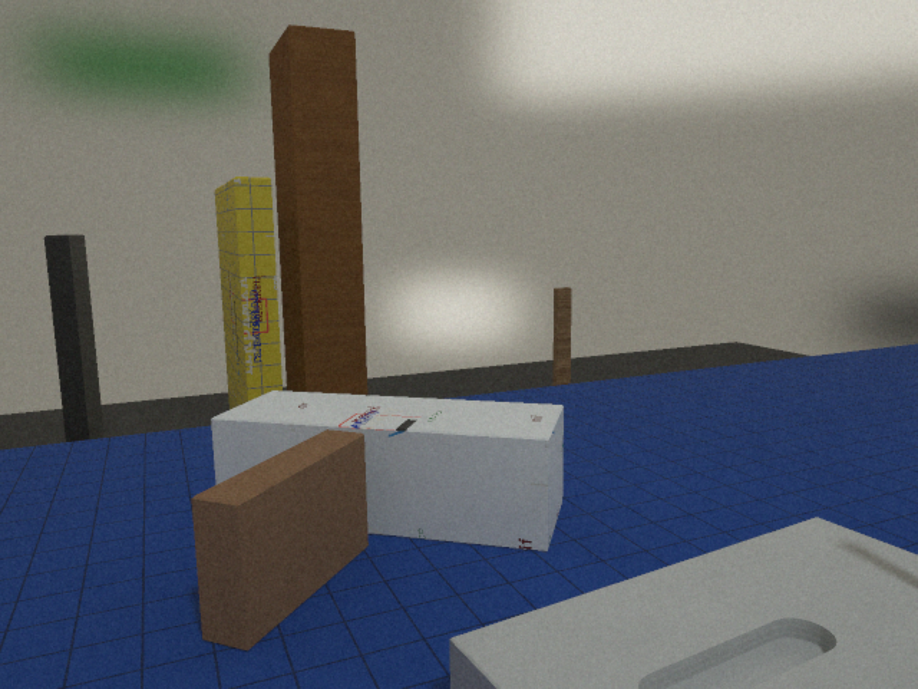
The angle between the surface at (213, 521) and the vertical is 0 deg.
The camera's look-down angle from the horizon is 9 deg.
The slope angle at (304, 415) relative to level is 1 deg.
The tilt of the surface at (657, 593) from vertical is 90 deg.
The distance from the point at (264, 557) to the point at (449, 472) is 8.2 cm.
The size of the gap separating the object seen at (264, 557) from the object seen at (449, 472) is 0.9 cm.
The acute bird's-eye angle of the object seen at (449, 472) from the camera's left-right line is 15 deg.
